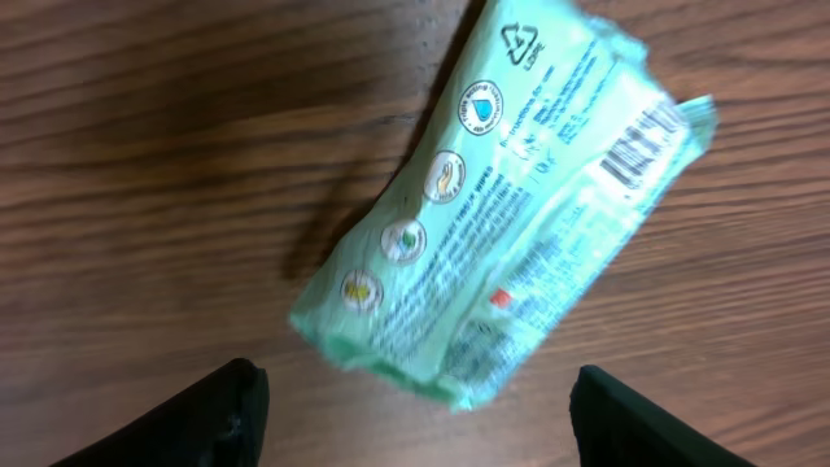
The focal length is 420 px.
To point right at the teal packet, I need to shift 0.038 meters right and 0.046 meters up.
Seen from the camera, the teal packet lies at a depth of 0.108 meters.
